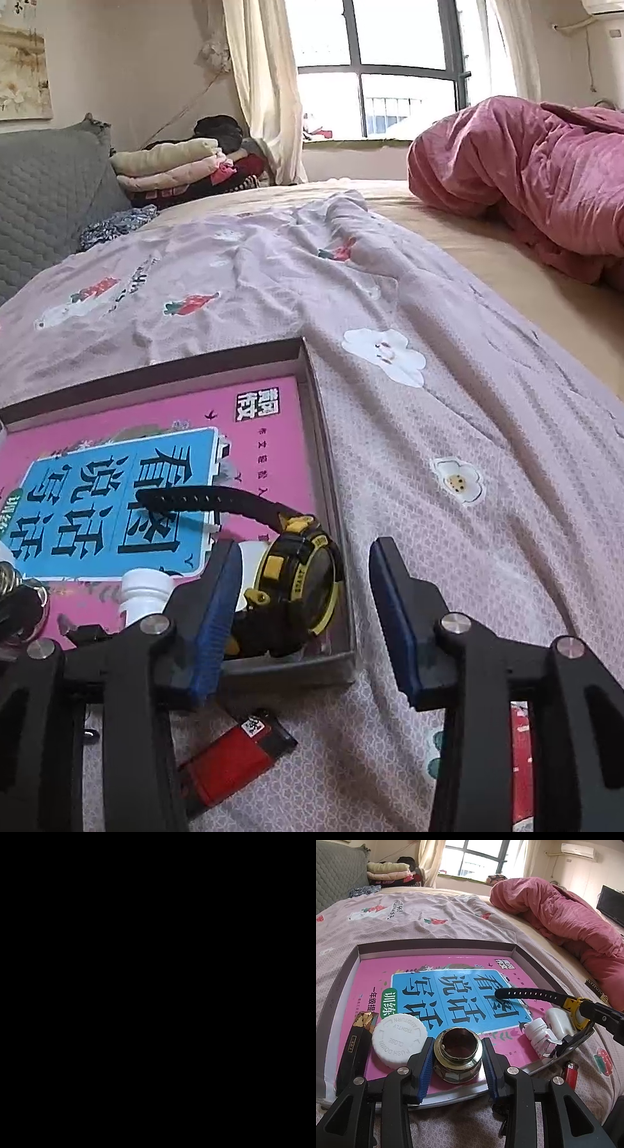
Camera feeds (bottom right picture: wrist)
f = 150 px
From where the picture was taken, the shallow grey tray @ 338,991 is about 128 millimetres away.
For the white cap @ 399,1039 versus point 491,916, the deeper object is point 491,916.
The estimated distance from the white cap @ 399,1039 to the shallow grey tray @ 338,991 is 103 millimetres.
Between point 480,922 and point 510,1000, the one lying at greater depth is point 480,922.
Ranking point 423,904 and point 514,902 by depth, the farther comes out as point 514,902.
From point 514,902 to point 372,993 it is 906 millimetres.
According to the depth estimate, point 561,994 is 183 millimetres from the camera.
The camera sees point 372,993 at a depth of 160 millimetres.
